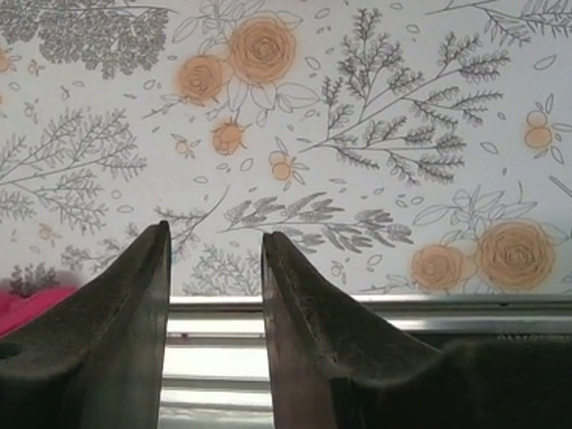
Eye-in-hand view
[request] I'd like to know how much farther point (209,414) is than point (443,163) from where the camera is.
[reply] 62 millimetres.
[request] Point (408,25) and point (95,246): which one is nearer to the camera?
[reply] Point (408,25).
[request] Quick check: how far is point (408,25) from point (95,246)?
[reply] 238 millimetres.
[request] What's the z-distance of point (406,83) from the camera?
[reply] 340 millimetres.
